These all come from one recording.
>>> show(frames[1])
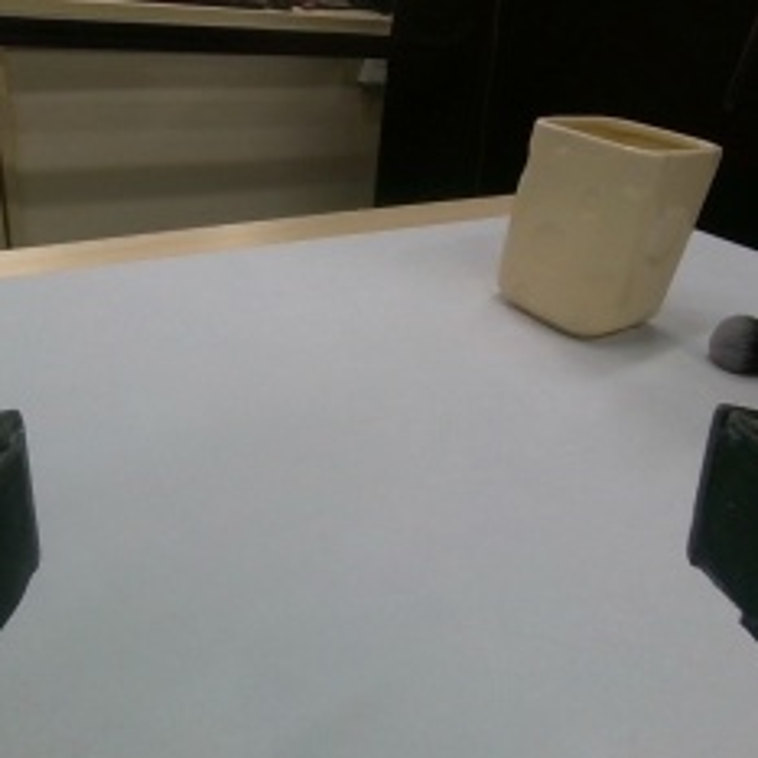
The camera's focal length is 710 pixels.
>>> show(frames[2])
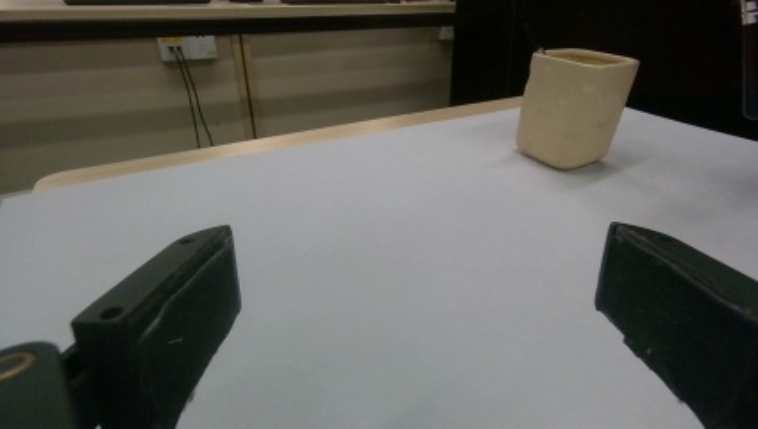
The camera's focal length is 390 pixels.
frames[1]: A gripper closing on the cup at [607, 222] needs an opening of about 9.5 cm.
